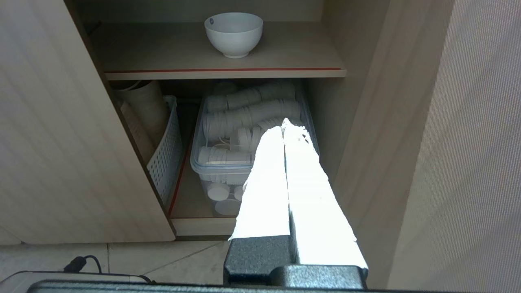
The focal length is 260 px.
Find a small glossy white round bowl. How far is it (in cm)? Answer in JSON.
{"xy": [236, 23], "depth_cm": 55.6}
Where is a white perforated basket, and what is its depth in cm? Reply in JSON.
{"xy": [163, 165], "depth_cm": 70.8}
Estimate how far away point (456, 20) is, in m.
0.233
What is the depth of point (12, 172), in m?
0.500
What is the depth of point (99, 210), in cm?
60.2
